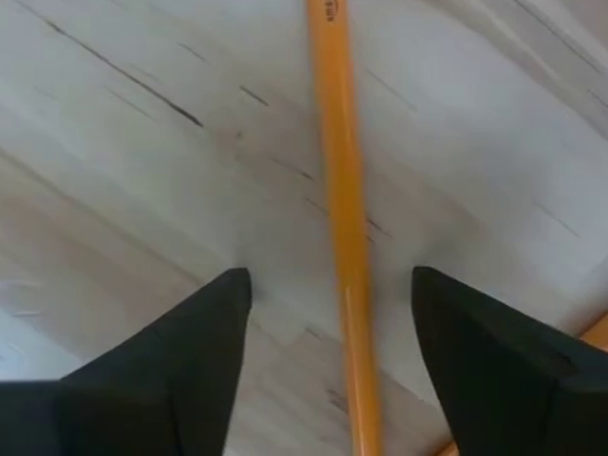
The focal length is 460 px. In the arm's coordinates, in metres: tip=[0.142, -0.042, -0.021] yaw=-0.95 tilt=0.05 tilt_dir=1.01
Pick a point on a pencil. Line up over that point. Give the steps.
Pencil: pixel (335, 172)
Spot straight below the gripper: (330, 279)
Error right in the image ≈ 0.000 m
Error up in the image ≈ 0.026 m
Image right, in the arm's axes = (cos(yaw), sin(yaw)) = (cos(-0.95), sin(-0.95)) = (0.582, -0.813)
Image up, in the arm's axes = (-sin(yaw), cos(yaw)) = (0.813, 0.582)
Move = error right × image right + error up × image up = 0.000 × (0.582, -0.813) + 0.026 × (0.813, 0.582) = (0.021, 0.015) m
New position = tip + move = (0.142, -0.042) + (0.021, 0.015) = (0.163, -0.027) m
Distance to move = √(0.021² + 0.015²) = 0.026 m
Lined up to begin with (within 0.02 m)? 0.026 ≥ 0.02, so no
